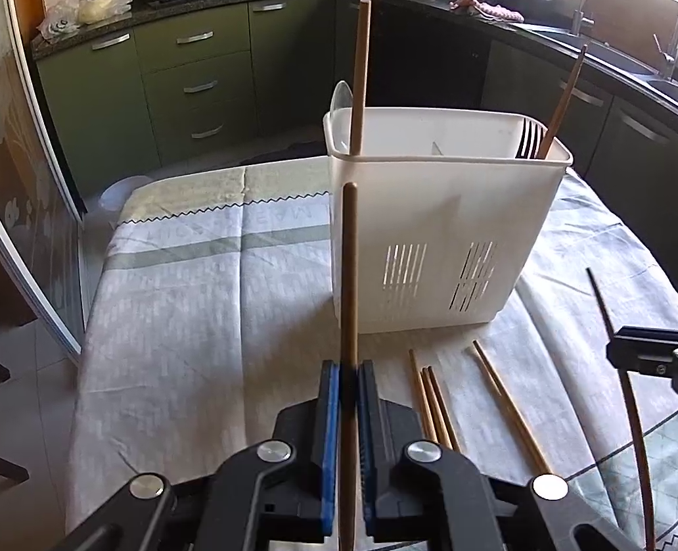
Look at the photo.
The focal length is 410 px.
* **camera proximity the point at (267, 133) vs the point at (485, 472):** the point at (485, 472)
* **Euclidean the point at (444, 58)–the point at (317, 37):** 73.2 centimetres
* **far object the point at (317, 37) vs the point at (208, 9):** the point at (317, 37)
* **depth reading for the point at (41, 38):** 110.0 centimetres
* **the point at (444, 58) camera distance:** 113.6 centimetres
